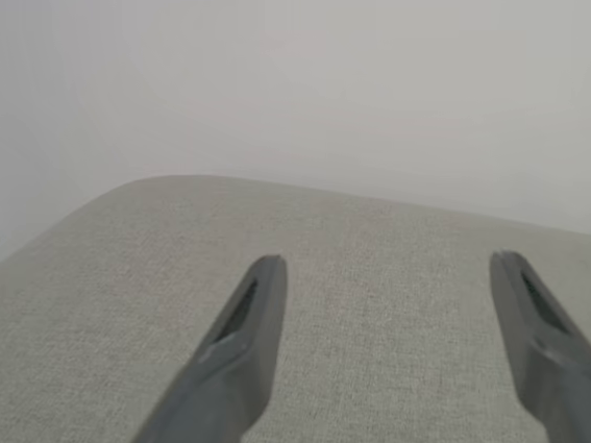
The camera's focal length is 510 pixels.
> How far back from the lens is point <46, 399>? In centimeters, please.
28.6 centimeters
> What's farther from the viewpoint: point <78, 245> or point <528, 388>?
point <78, 245>
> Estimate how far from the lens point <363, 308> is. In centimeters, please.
33.7 centimeters
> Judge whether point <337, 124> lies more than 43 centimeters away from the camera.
yes
